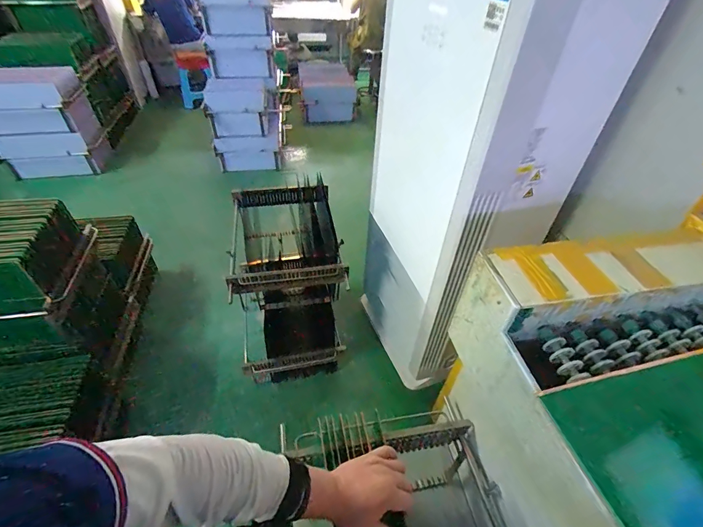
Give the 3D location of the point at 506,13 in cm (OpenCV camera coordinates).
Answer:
(30.0, -48.1, 69.0)

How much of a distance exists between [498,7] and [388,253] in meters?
1.166

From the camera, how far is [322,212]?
5.605 feet

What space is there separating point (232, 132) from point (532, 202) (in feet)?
7.631

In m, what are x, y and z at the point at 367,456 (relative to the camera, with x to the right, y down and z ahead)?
(0.024, 0.296, 0.549)

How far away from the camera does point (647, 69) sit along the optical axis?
92.6 centimetres

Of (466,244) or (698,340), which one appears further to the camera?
(466,244)

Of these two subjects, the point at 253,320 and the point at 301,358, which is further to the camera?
the point at 253,320

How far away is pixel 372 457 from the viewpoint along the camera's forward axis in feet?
1.790

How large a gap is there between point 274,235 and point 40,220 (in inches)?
34.00

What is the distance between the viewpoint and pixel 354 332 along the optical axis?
6.113ft

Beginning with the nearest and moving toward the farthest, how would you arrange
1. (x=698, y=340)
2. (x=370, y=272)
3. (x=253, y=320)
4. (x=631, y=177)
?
1. (x=698, y=340)
2. (x=631, y=177)
3. (x=253, y=320)
4. (x=370, y=272)

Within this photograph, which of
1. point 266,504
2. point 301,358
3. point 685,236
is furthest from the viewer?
point 301,358

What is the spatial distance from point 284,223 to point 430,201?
69.4 cm

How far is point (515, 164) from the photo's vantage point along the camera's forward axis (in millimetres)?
889

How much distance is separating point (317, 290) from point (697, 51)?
1.261m

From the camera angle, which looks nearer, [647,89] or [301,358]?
[647,89]

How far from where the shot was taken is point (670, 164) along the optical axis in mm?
932

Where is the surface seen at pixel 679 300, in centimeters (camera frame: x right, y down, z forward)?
(65.9, 7.5, 71.9)

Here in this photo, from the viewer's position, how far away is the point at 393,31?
104.7 cm

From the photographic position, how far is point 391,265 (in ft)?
5.812

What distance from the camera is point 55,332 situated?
48.15 inches

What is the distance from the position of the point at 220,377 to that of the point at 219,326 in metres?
0.230
